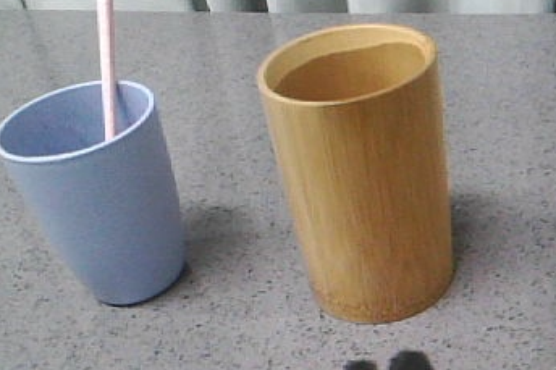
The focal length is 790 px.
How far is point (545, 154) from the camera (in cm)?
51.2
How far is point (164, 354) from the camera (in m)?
0.40
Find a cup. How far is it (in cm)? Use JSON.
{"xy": [101, 194], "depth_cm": 38.1}
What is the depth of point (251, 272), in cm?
44.8
